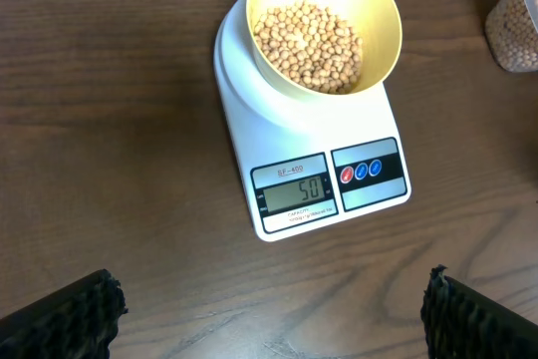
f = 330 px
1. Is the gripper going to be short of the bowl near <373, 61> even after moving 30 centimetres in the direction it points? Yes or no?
No
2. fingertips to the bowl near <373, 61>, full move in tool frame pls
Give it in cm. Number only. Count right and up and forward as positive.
[8.0, 4.3, 20.9]
